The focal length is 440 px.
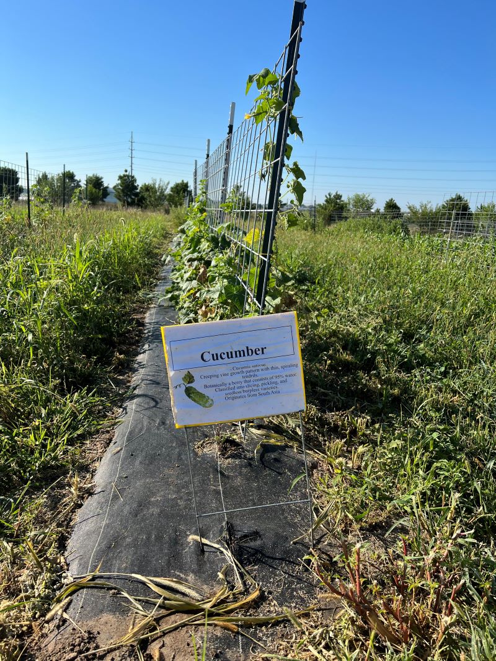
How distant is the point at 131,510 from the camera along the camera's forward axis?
1.81m

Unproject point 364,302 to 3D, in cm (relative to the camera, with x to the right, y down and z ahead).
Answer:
(101, -24, 385)

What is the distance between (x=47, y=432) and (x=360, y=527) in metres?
1.70

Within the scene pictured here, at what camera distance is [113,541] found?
5.46ft

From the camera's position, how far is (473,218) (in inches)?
618

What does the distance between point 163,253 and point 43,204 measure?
257 cm

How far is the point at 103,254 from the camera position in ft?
16.6

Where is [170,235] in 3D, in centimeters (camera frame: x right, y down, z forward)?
(-264, -321, 1502)

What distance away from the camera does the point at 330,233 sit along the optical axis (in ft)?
39.5

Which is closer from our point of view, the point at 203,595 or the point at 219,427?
the point at 203,595

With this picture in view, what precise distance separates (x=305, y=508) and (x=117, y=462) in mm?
938

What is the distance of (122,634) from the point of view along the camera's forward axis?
1.31 metres

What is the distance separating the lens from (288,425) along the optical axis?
8.04 feet

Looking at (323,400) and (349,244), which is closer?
(323,400)

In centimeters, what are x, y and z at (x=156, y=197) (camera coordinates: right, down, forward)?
(-743, -1078, 3600)

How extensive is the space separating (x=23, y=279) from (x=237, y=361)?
262cm

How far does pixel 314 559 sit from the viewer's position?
60.1 inches

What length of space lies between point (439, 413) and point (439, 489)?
0.55 m

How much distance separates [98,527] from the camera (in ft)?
5.73

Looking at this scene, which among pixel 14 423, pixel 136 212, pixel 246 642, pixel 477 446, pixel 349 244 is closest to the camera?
pixel 246 642

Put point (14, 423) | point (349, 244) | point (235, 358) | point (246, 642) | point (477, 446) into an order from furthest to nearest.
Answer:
1. point (349, 244)
2. point (14, 423)
3. point (477, 446)
4. point (235, 358)
5. point (246, 642)

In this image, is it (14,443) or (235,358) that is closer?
(235,358)

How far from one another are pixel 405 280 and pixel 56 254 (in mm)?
3437
